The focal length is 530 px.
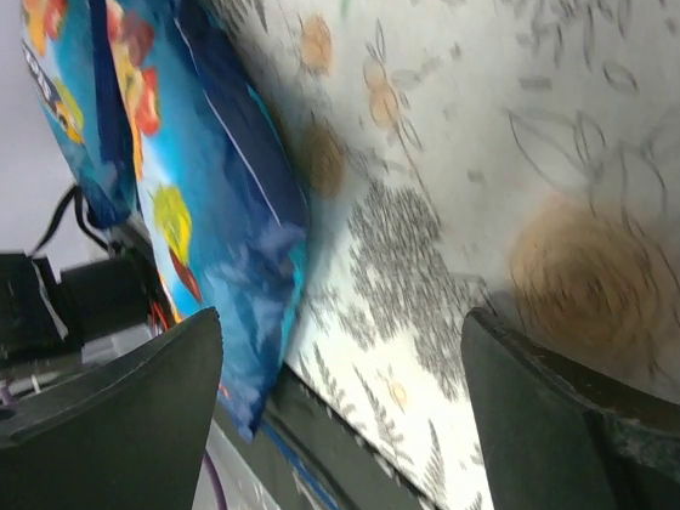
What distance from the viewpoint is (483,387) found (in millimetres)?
127

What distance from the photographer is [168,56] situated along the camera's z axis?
206 mm

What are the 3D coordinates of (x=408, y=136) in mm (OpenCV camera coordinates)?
(20, -34, 153)

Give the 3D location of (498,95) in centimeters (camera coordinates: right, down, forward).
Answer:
(3.8, -3.8, 12.4)

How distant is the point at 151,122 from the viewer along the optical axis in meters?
0.219

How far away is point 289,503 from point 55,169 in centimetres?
52.9

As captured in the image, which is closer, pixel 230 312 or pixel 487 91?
pixel 487 91

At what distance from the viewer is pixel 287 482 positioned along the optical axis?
1.011 ft

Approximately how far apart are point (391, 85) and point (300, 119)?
0.177 feet

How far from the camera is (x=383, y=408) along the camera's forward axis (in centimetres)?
20.6

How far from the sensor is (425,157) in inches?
5.89

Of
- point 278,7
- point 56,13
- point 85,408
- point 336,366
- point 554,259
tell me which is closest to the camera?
point 85,408

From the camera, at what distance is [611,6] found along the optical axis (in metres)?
0.098

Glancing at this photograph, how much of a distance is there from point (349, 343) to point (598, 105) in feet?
0.444

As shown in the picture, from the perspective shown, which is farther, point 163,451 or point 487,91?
point 487,91

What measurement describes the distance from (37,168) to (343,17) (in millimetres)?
600

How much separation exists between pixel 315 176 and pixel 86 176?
275 millimetres

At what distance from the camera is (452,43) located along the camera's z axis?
0.429 ft

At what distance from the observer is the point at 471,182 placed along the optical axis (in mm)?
138

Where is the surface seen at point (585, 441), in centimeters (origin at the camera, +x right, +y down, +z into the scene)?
(3.4, 2.6, 7.3)

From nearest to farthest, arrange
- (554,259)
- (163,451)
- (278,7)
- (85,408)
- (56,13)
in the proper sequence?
(85,408)
(163,451)
(554,259)
(278,7)
(56,13)

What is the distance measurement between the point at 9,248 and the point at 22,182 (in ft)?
0.280
